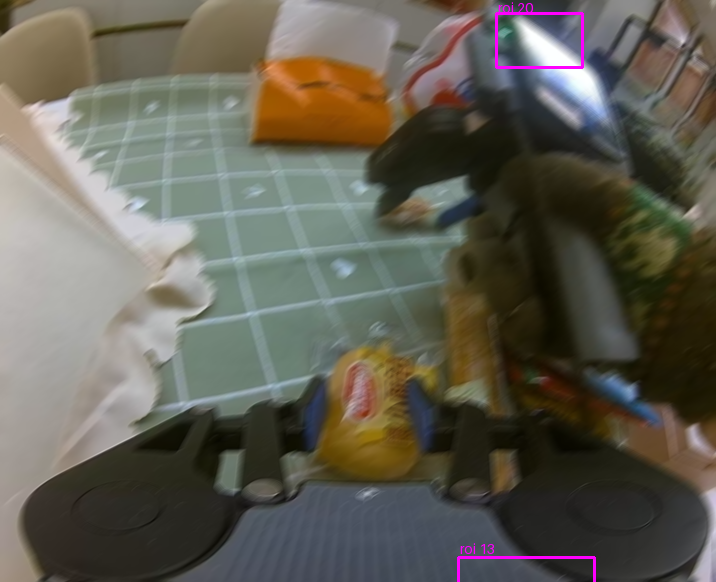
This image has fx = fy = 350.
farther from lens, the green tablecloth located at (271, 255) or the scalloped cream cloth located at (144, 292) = green tablecloth
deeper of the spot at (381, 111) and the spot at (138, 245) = spot at (381, 111)
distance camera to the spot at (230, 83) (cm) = 36.0
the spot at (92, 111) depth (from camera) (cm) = 27.8
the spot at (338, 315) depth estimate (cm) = 22.3
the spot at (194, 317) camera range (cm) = 19.1
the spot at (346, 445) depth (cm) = 12.2
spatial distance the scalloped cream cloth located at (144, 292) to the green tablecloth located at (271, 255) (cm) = 9.2
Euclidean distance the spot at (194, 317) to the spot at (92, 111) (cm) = 31.9
